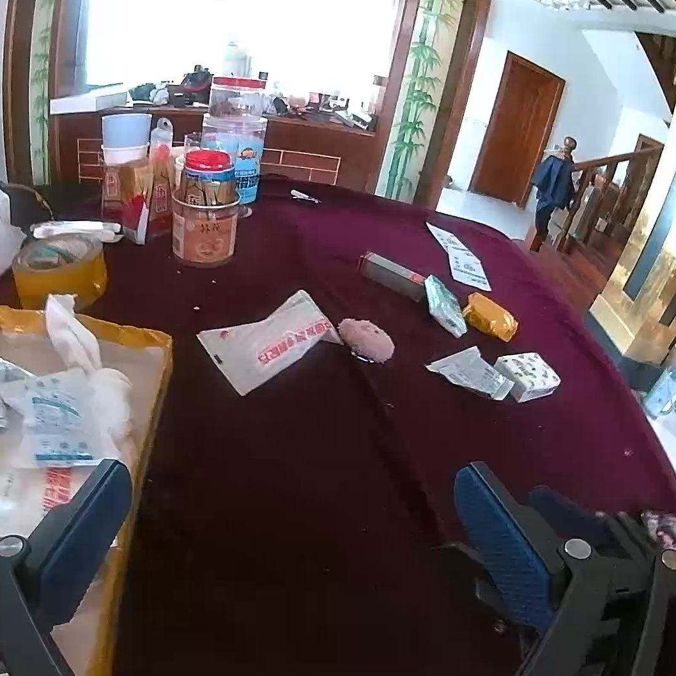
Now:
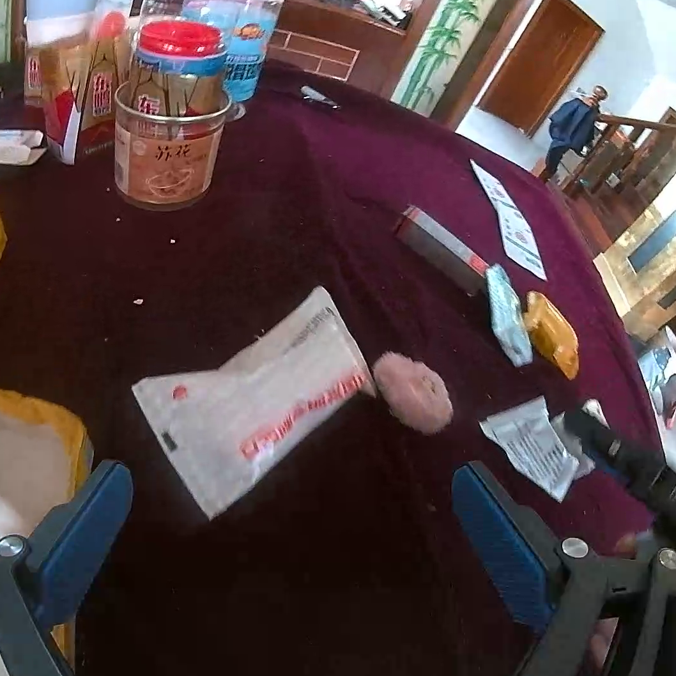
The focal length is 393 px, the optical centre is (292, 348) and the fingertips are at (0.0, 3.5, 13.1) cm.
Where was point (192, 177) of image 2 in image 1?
[222, 245]
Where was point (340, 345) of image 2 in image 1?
[312, 310]
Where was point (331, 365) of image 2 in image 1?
[308, 317]
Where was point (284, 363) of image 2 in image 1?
[281, 316]
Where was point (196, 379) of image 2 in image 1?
[233, 328]
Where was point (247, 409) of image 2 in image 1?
[262, 337]
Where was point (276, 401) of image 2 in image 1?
[278, 332]
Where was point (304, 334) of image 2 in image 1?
[291, 305]
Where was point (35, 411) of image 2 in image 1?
[145, 332]
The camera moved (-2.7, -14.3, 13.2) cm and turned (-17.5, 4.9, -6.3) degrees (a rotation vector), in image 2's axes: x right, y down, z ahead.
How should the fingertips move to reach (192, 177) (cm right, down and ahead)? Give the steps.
Same point in image 1: (222, 245)
Lens distortion: too large to triangulate
Estimated depth: about 26.0 cm
Right of the camera: about -7.3 cm
Down from the camera: about -12.4 cm
From the fingertips = (right, down, depth) - fingertips = (-7.3, -12.4, 26.0) - (0.0, 3.5, 13.1) = (-7.3, -15.9, 12.9) cm
Between the fingers? no
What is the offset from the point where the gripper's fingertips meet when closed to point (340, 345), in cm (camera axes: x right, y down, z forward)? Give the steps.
Same point in image 1: (312, 310)
Lens distortion: small
Without the rotation = (312, 310) rotated by (17.5, -4.9, 6.3) degrees = (290, 182)
Disparity in y = 182 - 345 = -163 px
Pixels from centre = 182 - 348 = -166 px
Depth = (focal length * move down - pixels from centre * move ahead) / disparity = (393 * (-14.3) - (-166) * 13.2) / (-163) = (-5619.9 - (-2191.2)) / (-163) = -3428.7 / (-163) = 21.0 cm
Right of the camera = (x - centre x) * depth / focal length = (340 - 292) * 21.0 / 393 = 2.6 cm
Down from the camera = (y - centre y) * depth / focal length = (345 - 348) * 21.0 / 393 = -0.2 cm
From the fingertips = (right, down, depth) - fingertips = (2.6, -0.2, 21.0) - (0.0, 3.5, 13.1) = (2.6, -3.7, 7.9) cm
Between the fingers? no
